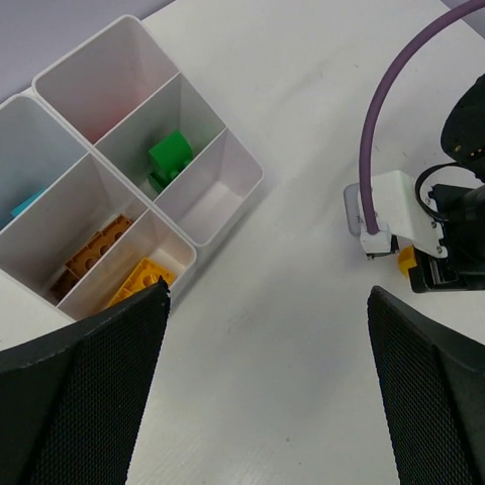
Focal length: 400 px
What is the remaining forward travel for the fingers to reach the green lego at column 170, row 157?
=> Estimated 7.3 inches.
How far laterally do the gripper fingers have to travel to be aligned with the green lego at column 170, row 157?
=> Best guess: 3.6 inches left.
